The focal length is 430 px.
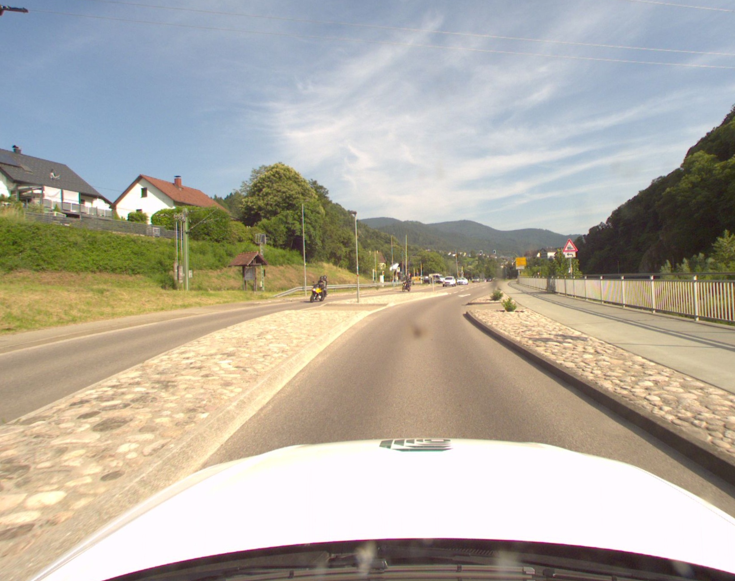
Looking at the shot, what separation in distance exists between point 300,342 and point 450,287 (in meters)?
60.9

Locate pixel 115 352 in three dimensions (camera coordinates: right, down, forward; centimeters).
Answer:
(-532, 129, 996)

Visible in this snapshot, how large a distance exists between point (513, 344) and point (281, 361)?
15.6 feet

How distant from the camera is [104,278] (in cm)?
3859

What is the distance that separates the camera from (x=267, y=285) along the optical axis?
183ft

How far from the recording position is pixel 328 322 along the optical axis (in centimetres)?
1490

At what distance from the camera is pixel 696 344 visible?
7164 mm

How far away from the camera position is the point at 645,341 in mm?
7942

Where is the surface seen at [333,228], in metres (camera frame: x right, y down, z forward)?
(-5.84, -11.25, 80.08)

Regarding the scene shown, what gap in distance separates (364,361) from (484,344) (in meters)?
3.09

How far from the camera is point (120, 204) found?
205 ft

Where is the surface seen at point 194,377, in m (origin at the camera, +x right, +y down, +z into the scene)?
(-2.15, 1.08, 5.82)

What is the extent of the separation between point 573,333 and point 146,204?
208ft

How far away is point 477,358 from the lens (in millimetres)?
7889

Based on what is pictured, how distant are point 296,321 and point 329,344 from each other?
4.52 meters

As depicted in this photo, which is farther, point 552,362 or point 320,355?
point 320,355

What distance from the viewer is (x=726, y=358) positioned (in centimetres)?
590

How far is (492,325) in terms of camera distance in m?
12.2

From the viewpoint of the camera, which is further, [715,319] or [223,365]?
[715,319]

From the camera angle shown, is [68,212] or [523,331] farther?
[68,212]

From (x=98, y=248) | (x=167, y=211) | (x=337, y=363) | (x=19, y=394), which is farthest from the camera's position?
(x=167, y=211)

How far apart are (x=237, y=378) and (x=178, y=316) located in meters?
17.1

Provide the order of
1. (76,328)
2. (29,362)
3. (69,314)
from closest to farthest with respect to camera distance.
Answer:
(29,362) → (76,328) → (69,314)
